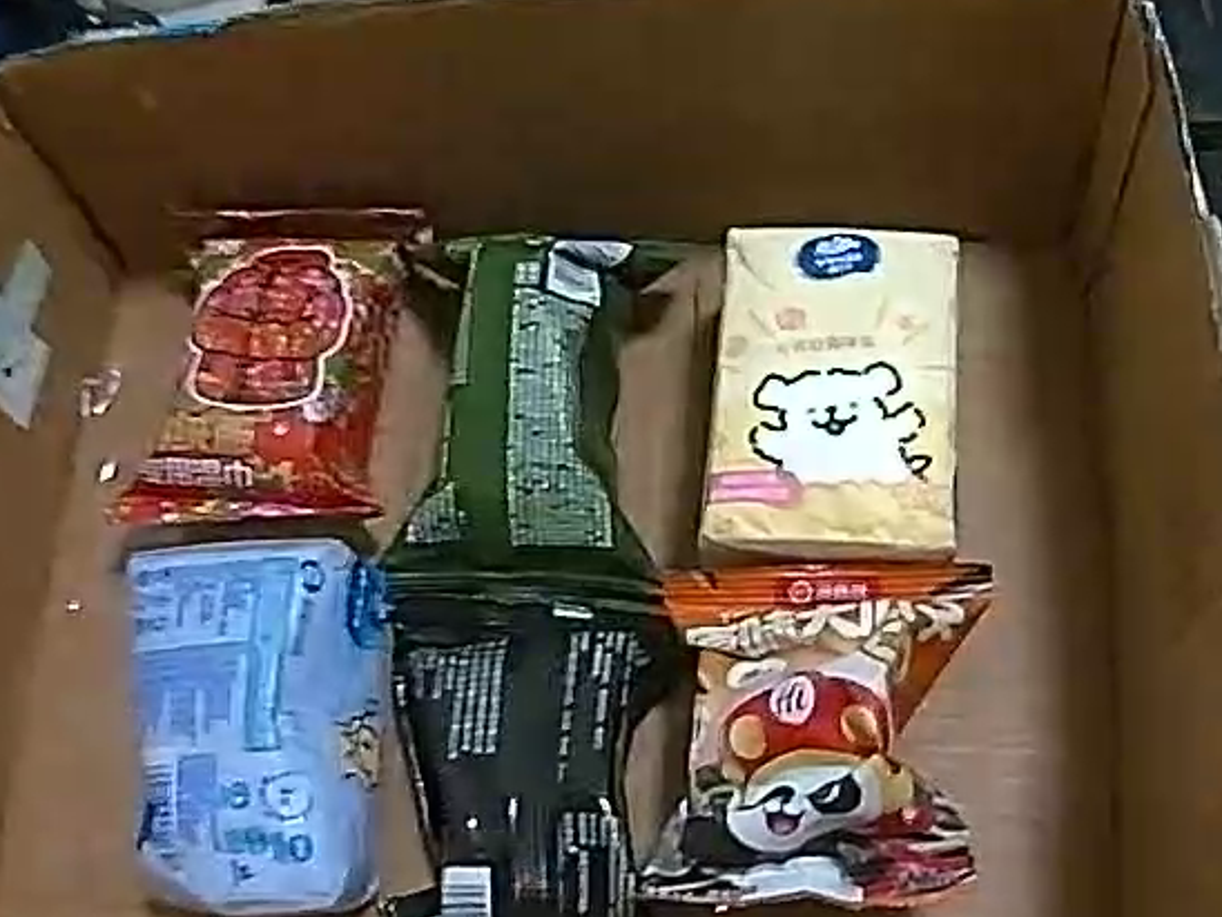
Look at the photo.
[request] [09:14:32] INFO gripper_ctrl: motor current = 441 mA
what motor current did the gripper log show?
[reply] the log shows a motor current of 441 mA.
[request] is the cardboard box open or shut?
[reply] it's open at the top, so you can see right inside.
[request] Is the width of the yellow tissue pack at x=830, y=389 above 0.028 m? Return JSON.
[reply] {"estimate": true}
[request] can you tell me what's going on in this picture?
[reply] it's a view down into a brown cardboard box with six small packs laid out in two rows. the back row has a red pack, a green one and a pale yellow one, and the front row has a bluish-white pack, a black one and an orange one with a cartoon face.
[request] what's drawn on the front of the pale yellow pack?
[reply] it has a white cartoon animal with a wobbly black outline and a smiling face.
